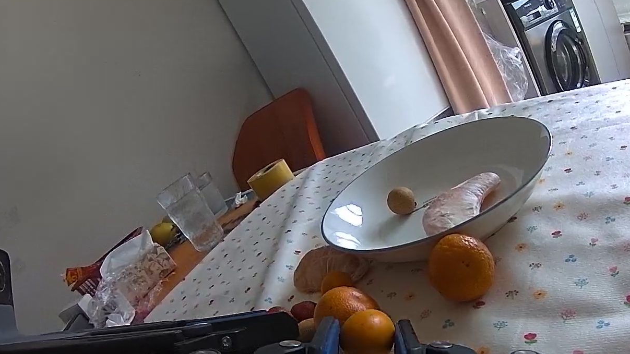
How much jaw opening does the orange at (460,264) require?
0.038 m.
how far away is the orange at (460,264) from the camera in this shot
0.208 m.
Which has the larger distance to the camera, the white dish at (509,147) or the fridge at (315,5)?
The fridge.
